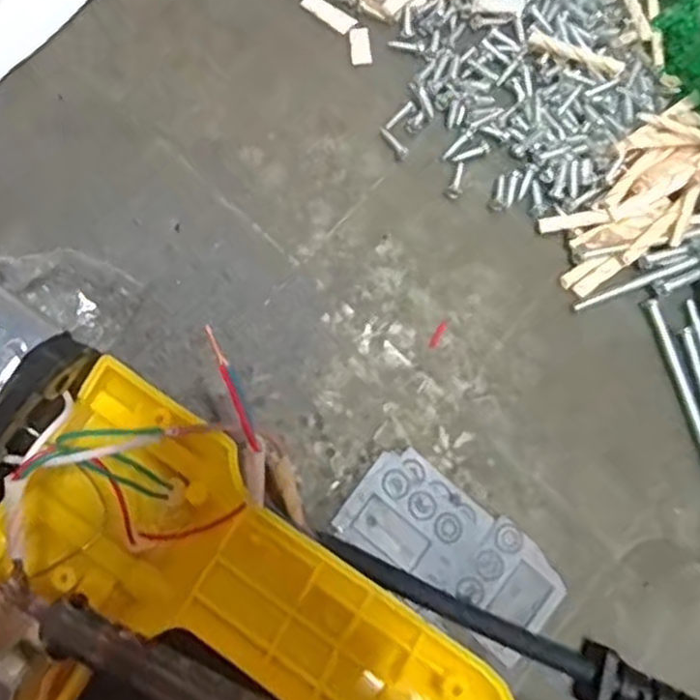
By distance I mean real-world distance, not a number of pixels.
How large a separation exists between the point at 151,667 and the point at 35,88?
0.191 metres

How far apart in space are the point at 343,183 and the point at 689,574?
0.551 feet

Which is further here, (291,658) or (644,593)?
(644,593)

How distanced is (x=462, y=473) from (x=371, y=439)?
3.1 cm

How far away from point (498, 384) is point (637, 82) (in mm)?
118

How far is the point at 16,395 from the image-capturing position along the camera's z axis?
0.199 m

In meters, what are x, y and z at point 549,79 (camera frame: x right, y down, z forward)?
(0.073, -0.100, 0.278)

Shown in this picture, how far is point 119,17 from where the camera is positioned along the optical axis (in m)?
0.257

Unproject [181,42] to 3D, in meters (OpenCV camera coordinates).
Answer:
(-0.062, -0.114, 0.262)

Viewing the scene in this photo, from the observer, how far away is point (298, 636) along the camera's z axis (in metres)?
0.227

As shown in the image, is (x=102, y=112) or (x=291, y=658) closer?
(x=291, y=658)

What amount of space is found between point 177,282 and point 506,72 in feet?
0.470

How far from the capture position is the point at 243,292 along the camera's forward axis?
10.15 inches

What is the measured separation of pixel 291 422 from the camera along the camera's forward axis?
10.09 inches

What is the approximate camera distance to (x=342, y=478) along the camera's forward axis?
0.257 meters

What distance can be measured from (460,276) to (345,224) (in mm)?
44

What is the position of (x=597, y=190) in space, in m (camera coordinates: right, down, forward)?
(0.086, -0.057, 0.274)

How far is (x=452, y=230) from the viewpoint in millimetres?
270

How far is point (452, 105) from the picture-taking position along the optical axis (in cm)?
27.1

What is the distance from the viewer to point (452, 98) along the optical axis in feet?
0.889
